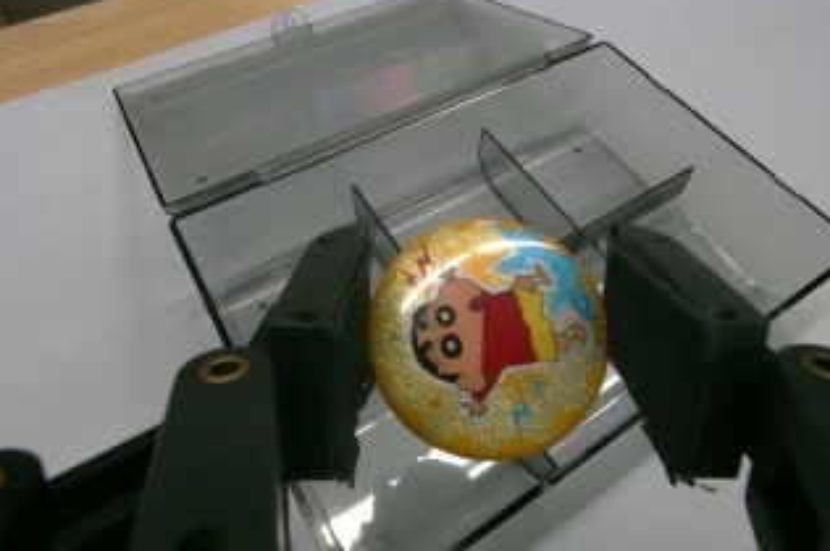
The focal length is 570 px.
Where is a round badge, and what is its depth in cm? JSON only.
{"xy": [487, 316], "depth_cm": 8.7}
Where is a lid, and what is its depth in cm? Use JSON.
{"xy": [253, 111], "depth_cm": 26.3}
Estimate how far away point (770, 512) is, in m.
0.063
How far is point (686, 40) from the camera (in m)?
0.311
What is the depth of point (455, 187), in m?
0.239
